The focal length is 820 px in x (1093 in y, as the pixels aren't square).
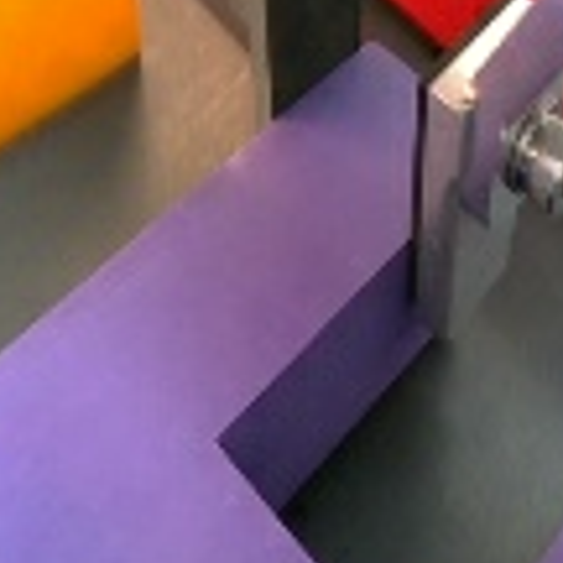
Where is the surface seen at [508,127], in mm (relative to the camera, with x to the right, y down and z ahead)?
(35, -18, 125)

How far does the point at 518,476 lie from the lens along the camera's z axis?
150 mm

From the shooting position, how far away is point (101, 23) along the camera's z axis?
190 millimetres

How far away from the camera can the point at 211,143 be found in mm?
190

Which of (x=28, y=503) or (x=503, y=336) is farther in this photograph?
(x=503, y=336)

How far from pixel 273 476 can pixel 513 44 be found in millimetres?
68

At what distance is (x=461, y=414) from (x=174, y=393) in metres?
0.06

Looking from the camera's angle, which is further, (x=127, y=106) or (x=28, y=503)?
(x=127, y=106)

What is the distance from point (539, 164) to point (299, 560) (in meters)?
0.06

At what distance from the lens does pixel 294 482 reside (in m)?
0.15

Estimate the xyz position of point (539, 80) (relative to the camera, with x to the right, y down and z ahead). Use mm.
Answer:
(39, -23, 123)

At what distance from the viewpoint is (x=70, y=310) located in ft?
0.45

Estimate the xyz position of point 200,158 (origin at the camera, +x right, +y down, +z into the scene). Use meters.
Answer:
(-0.018, -0.020, 0.187)

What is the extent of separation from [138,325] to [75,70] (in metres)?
0.07

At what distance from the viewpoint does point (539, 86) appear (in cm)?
12.3

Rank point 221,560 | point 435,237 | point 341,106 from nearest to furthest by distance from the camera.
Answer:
1. point 221,560
2. point 435,237
3. point 341,106

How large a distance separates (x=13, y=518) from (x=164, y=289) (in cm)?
3.8

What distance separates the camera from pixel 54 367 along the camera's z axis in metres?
0.13

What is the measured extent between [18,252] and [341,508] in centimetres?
7.9

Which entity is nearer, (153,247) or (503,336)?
(153,247)

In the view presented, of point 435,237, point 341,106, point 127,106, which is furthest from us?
point 127,106

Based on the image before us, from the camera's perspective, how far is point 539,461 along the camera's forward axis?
15.1 centimetres

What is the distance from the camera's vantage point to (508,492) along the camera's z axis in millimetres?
148
